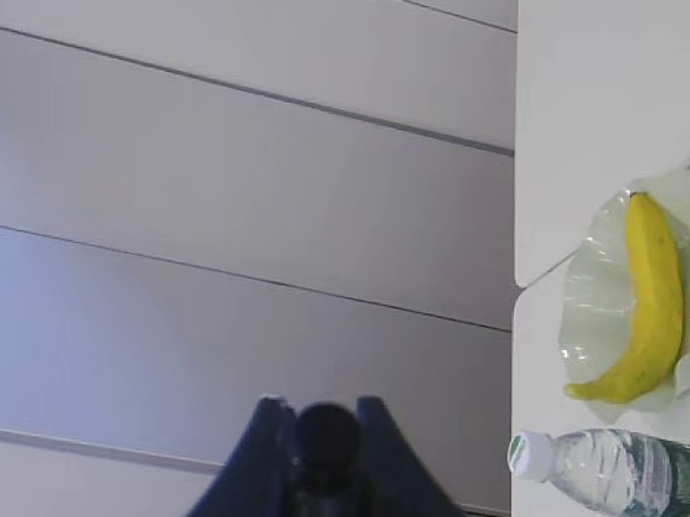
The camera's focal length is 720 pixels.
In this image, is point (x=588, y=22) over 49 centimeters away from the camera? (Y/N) Y
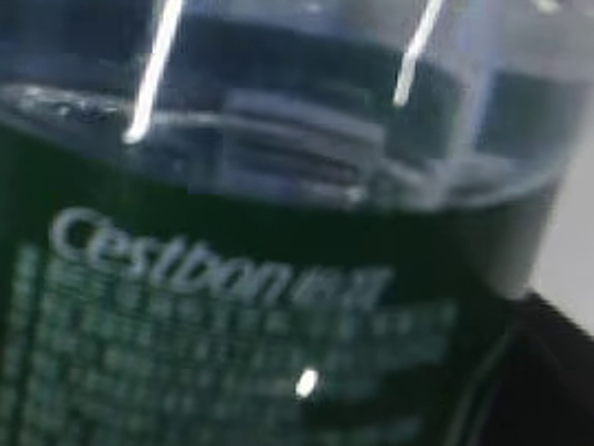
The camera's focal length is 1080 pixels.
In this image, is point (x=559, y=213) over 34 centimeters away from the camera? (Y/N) N
